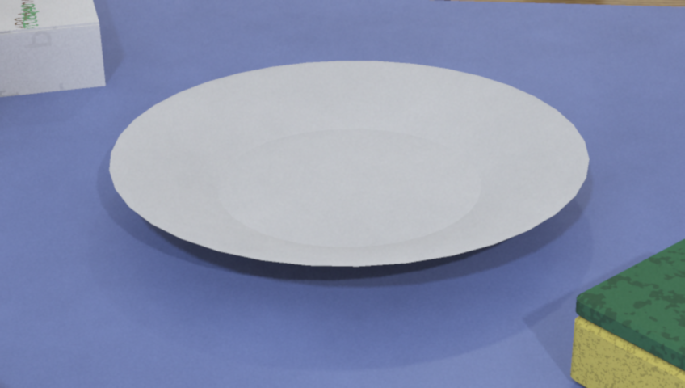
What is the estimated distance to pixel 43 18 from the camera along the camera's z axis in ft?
1.778

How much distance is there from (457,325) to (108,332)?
10.1 centimetres

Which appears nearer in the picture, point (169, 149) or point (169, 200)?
point (169, 200)

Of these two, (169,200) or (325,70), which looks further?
(325,70)

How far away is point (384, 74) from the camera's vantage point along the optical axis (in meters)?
0.515

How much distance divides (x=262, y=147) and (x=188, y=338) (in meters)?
0.122

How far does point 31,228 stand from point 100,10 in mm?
221

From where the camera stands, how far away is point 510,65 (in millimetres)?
564

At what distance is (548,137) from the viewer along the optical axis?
18.21 inches

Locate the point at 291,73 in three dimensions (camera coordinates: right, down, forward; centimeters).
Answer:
(-2.0, -4.7, 51.5)

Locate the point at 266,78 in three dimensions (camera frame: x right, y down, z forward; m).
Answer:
(-0.030, -0.045, 0.511)

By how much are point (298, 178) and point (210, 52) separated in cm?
14.1

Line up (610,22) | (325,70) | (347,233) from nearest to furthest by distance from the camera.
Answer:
(347,233)
(325,70)
(610,22)

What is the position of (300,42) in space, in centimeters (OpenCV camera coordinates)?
(-1.9, -6.8, 59.3)

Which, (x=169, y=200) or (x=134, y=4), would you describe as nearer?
(x=169, y=200)

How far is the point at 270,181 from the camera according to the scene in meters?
0.459

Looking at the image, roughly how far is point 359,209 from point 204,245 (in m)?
0.068

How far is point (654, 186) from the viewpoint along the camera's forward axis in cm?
46.1

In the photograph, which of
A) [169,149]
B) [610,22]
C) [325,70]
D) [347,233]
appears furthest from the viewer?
[610,22]

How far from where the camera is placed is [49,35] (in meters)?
0.534

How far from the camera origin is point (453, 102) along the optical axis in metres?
0.498

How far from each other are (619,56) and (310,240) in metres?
0.214

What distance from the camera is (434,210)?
0.438 metres
